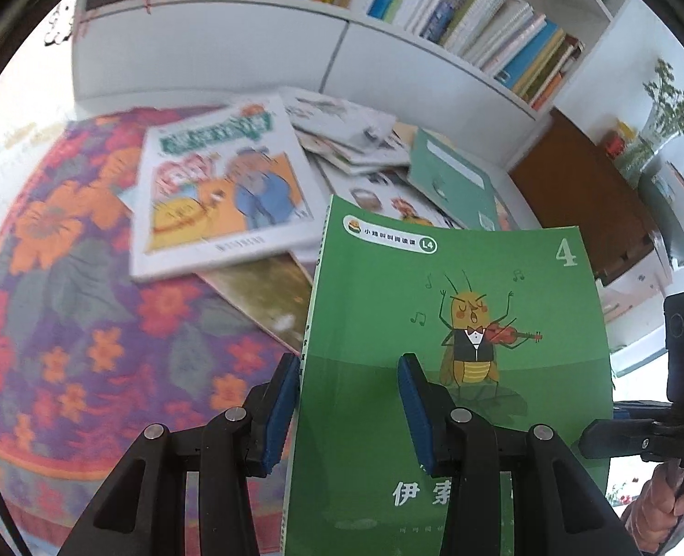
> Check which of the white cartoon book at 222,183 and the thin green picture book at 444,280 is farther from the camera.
The white cartoon book
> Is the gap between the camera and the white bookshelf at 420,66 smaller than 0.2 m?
No
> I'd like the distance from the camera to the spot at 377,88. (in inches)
About 16.9 in
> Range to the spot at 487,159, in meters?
About 0.590 m
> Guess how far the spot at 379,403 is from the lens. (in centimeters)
About 12.0 cm
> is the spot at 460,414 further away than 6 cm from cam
Yes
